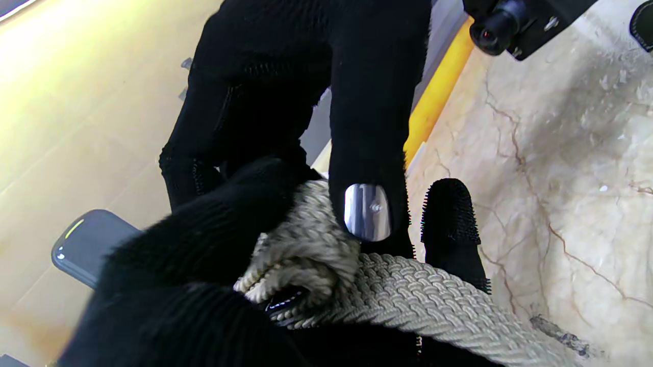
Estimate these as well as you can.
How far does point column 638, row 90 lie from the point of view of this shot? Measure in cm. approximately 22.3 cm
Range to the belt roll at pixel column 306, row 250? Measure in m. approximately 0.081 m
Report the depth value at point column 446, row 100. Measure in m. approximately 0.641 m
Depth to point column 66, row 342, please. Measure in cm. approximately 31.8 cm
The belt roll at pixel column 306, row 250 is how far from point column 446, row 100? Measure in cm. approximately 67.4 cm
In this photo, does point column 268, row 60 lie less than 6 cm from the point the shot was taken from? no
